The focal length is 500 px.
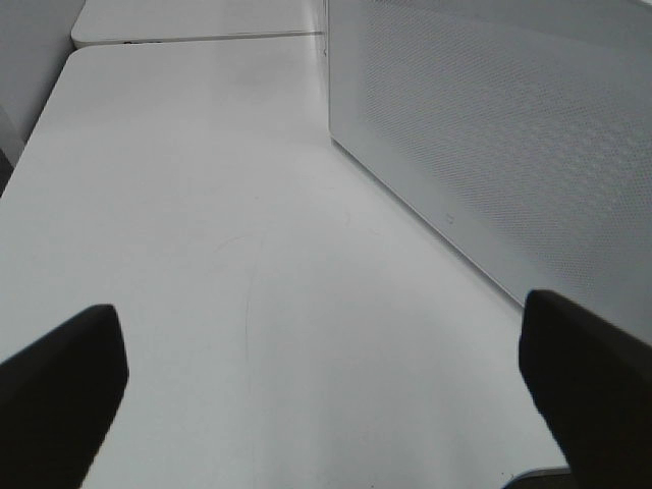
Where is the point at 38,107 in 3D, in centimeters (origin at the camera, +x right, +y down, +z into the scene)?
(-33.9, -13.6, 60.3)

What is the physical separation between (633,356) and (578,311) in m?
0.019

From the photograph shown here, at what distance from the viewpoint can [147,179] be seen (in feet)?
1.687

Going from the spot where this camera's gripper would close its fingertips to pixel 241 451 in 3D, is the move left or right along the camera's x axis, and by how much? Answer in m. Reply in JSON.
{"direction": "left", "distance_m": 0.055}

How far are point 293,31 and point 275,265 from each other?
15.56 inches

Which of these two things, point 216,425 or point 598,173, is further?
point 216,425

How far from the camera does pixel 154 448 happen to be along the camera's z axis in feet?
1.125

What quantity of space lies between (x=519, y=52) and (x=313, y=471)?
0.290m

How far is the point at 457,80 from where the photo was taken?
1.138ft

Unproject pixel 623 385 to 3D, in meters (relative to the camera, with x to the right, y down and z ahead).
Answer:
(0.051, 0.028, 0.086)

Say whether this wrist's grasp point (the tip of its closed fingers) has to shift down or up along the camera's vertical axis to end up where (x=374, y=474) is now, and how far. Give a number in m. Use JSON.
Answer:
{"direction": "down", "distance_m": 0.132}

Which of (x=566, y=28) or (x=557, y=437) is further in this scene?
(x=566, y=28)

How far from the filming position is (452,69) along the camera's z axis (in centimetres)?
34.6

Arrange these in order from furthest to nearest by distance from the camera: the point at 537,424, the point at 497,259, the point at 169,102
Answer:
the point at 169,102 > the point at 497,259 > the point at 537,424

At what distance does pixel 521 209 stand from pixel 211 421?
260 mm

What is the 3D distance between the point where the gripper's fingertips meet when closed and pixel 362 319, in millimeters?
286

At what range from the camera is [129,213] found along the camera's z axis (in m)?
0.485

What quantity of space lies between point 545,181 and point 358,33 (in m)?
0.200

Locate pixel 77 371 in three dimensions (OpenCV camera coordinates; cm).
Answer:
(-4.9, 3.0, 10.0)

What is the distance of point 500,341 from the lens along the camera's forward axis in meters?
0.387

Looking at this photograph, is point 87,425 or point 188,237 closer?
point 87,425

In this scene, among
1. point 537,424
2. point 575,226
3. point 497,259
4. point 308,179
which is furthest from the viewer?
point 308,179

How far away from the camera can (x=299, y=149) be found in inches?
21.20

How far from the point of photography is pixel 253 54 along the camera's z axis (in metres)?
0.662

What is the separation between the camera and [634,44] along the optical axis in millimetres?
237

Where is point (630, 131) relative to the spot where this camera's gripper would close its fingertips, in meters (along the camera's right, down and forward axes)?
(0.155, -0.078, 0.137)

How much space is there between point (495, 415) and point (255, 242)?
0.239 metres
